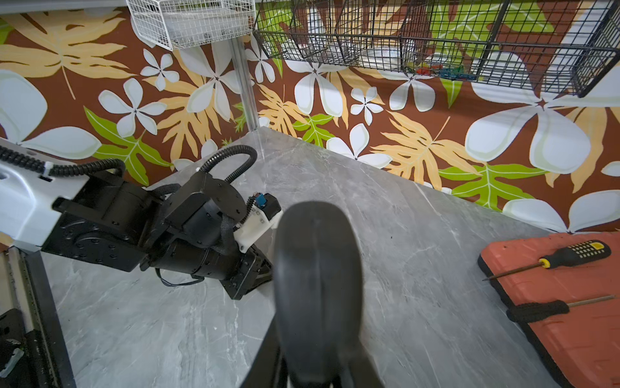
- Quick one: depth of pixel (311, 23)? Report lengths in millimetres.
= 561
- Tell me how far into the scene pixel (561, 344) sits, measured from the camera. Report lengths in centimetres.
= 27.1
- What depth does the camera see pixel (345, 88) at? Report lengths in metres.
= 0.610
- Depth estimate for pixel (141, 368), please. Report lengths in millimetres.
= 325
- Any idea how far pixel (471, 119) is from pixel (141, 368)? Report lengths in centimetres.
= 73.2
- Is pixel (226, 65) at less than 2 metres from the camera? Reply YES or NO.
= YES.
